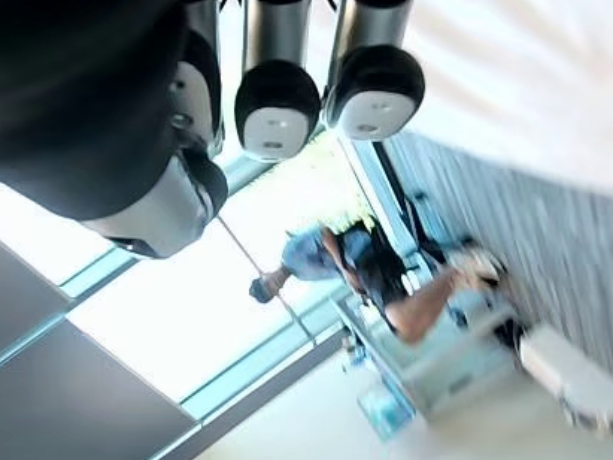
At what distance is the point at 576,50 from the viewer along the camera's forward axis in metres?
0.360

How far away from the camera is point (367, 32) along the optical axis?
107 millimetres

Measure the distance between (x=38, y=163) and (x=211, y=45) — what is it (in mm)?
50

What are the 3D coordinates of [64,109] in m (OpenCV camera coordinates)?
(-0.033, -0.016, 0.057)

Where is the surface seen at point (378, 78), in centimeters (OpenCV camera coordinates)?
(1.6, -3.5, 10.7)

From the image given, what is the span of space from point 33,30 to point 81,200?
1.32 inches

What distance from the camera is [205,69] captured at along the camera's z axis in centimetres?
9.4

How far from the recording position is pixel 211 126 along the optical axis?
10.3cm

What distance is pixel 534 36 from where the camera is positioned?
1.263 feet

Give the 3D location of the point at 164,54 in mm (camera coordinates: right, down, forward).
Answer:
(-21, -26, 63)

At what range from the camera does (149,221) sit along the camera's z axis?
0.299ft

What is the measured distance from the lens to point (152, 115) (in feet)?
0.227

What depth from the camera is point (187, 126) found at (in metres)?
0.098

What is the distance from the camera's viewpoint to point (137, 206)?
8.4cm
